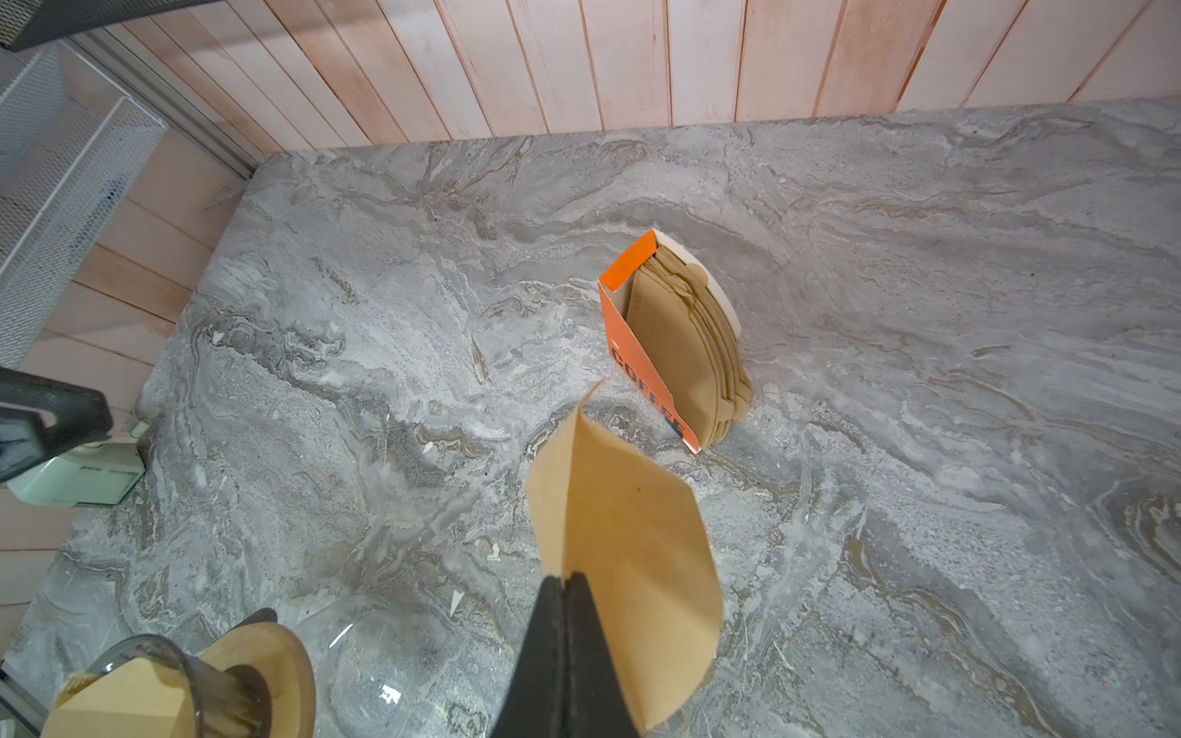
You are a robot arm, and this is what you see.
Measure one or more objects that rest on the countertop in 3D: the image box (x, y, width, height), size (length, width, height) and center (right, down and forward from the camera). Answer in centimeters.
orange coffee filter box: [598, 231, 102, 222], [12.5, 5.1, 11.9], [4.1, -0.7, 31.5] cm

